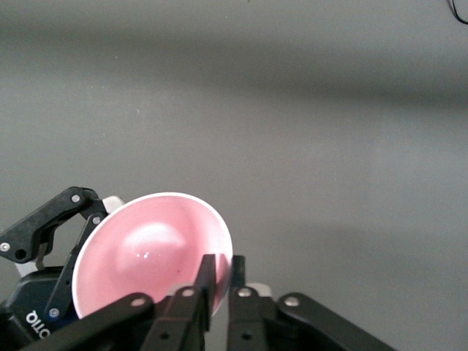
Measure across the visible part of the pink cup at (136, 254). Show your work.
True size ~ 8.4 cm
Edges: (78, 256), (231, 251)
Size in pixels = sqrt((231 - 78)**2 + (256 - 251)**2) = 153 px
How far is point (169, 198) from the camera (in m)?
0.171
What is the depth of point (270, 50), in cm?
51.0
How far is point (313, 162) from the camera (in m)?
0.519
